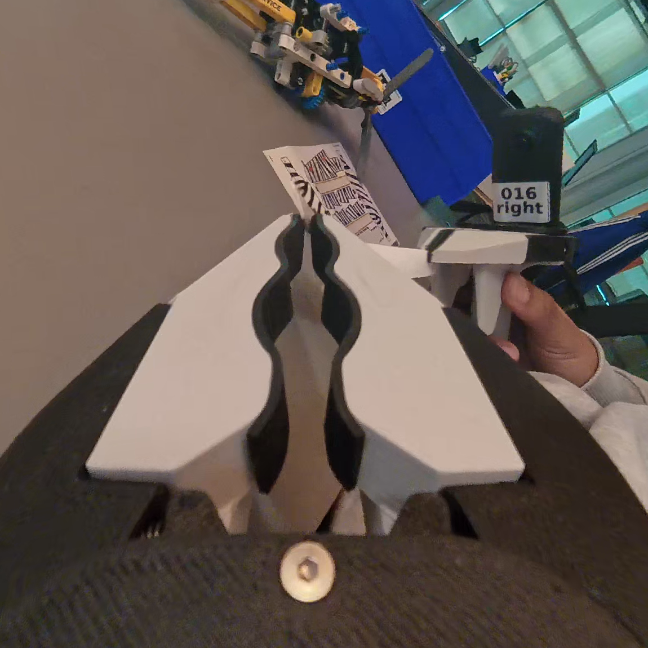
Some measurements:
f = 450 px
> Am I right that the point at [411, 115] is closer to the camera than the point at [121, 208], or not?
no
> How far back from the lens is the point at [449, 475] (centimeters)?
6.8 cm
> Could you estimate how far the point at [196, 165] is from the camera (centimeters)?
20.2 cm
> Tell me if the point at [92, 23] is farther away than the point at [22, 123].
yes
> What depth does the camera see the point at [94, 214] at (centimeters)?
14.7 cm
